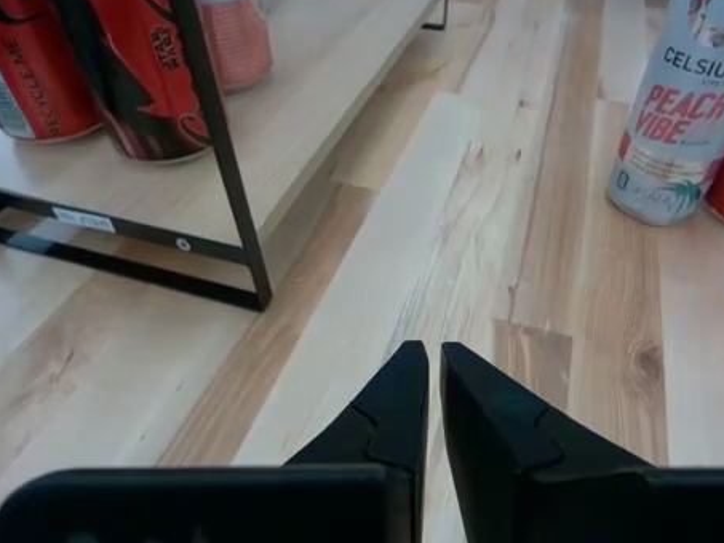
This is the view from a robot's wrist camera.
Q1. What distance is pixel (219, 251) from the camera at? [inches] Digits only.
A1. 9.9

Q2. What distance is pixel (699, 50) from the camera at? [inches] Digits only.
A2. 9.5

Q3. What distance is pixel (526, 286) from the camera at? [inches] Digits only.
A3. 11.1

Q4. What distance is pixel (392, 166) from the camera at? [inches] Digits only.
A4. 14.4

